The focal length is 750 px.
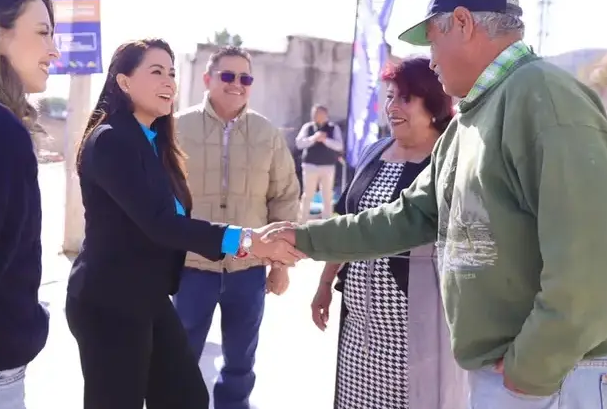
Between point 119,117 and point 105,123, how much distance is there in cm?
6

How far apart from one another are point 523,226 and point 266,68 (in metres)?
14.6

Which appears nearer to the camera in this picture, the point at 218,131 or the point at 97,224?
the point at 97,224

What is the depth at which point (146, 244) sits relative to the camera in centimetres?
270

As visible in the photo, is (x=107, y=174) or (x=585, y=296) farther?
(x=107, y=174)

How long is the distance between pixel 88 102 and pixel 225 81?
4960 mm

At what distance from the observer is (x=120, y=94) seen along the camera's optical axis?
2875 mm

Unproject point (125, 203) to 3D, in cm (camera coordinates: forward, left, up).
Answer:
(258, 62, 0)

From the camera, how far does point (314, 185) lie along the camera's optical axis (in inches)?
472

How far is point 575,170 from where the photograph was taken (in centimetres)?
174

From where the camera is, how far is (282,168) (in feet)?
13.4

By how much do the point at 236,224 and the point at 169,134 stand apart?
96 cm

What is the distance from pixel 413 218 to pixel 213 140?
155cm

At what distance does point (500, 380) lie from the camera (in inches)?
77.5

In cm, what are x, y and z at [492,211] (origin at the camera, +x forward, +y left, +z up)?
(190, -47, -2)

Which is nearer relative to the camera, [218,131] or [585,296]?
[585,296]

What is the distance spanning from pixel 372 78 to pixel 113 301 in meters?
5.90

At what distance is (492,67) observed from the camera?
205cm

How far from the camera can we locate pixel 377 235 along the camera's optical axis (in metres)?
2.70

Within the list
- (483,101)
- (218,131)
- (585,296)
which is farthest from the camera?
(218,131)

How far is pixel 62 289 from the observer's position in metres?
7.13

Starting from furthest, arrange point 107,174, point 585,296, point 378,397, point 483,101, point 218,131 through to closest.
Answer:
1. point 218,131
2. point 378,397
3. point 107,174
4. point 483,101
5. point 585,296

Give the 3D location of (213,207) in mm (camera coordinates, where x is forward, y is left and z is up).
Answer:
(3910, 473, -16)
